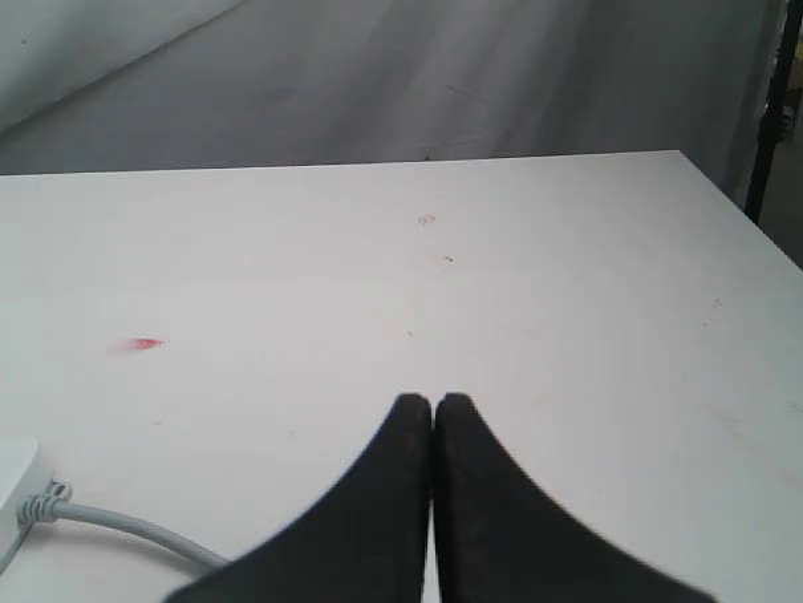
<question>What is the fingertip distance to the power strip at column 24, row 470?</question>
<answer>262 millimetres.</answer>
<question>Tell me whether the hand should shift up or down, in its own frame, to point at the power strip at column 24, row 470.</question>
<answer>Down.</answer>
